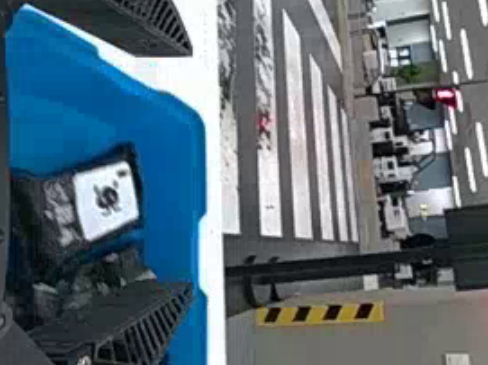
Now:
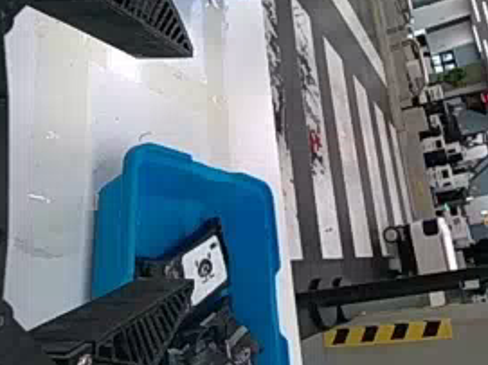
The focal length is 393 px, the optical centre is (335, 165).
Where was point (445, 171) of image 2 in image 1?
[391, 163]
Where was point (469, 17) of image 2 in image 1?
[428, 15]
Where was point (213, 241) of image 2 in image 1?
[122, 169]
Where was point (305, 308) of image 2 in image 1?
[238, 283]
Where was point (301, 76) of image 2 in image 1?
[256, 45]
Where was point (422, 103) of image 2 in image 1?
[375, 92]
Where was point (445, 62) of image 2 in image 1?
[401, 56]
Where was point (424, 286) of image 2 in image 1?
[358, 266]
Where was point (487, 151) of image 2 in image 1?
[431, 148]
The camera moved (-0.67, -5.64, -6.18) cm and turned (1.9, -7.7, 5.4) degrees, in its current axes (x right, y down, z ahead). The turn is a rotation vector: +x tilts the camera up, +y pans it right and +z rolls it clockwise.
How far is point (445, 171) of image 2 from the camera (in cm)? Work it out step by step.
Match in image 1: (391, 163)
Lens distortion: small
Without the rotation = (391, 163) rotated by (-1.9, 7.7, -5.4) degrees = (446, 168)
Parallax in y = 168 − 171 = -3 px, too small to triangulate
Depth ≈ 797.2 cm
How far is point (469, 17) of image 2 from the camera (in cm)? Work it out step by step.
Match in image 1: (428, 15)
Lens distortion: small
Without the rotation = (428, 15) rotated by (-1.9, 7.7, -5.4) degrees = (470, 13)
Parallax in y = 13 − 17 = -4 px, too small to triangulate
Depth ≈ 746.2 cm
